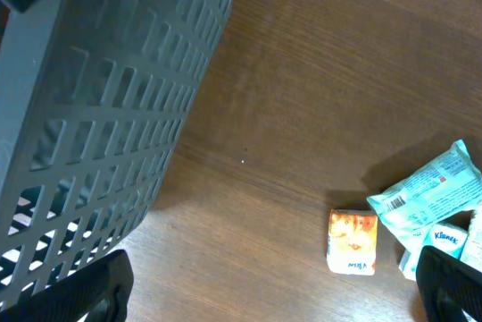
Query: How far is the grey basket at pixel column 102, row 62 beyond where the jaws currently end, along the gripper axis?
Result: 9.6 centimeters.
Query: Sideways adjustment for the teal packet at pixel column 445, row 189?
Result: Right 18.5 centimeters.
Query: Is the orange box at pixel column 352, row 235 less than 20 centimeters away from the gripper tips or not?
Result: No.
